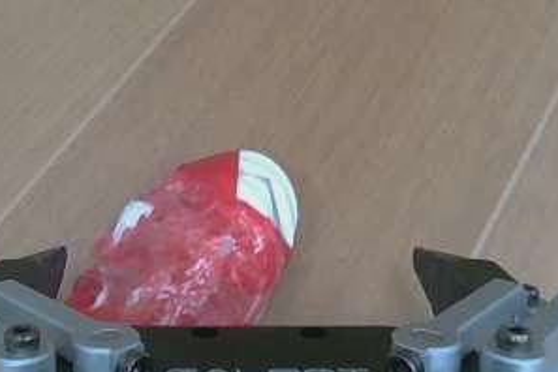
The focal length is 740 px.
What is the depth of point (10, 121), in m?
0.272
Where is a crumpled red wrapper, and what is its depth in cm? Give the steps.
Pixel: (181, 247)
Endpoints: (100, 238), (295, 238)
Size in the image = 295 - 100 = 195 px
True size ~ 6.0 cm
Distance from the camera = focal length * true size / size in the image = 740 * 6.0 / 195 = 22.8 cm
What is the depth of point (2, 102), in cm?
27.7
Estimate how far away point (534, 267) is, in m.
0.247
